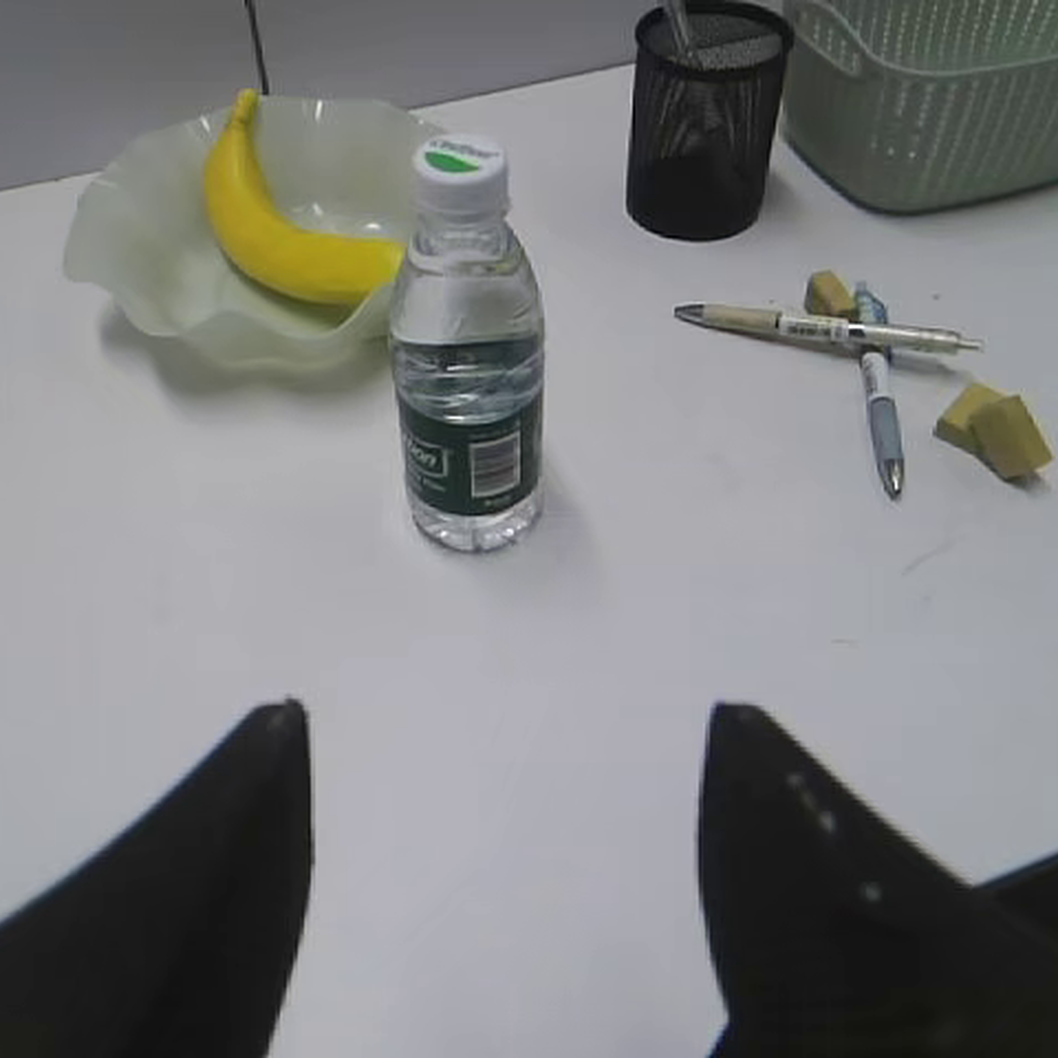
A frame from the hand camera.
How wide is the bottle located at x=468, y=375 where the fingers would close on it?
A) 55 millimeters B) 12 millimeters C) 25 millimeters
A)
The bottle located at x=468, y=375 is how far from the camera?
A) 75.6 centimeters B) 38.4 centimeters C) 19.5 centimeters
B)
